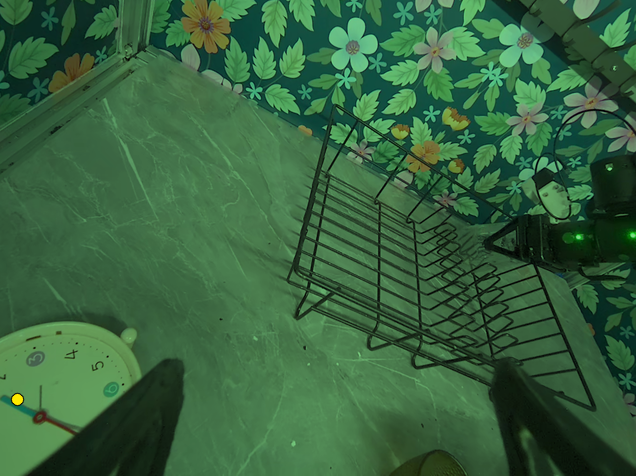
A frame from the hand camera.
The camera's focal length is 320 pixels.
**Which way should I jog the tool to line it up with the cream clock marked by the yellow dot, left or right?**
left

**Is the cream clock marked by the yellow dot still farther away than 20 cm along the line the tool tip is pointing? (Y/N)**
N

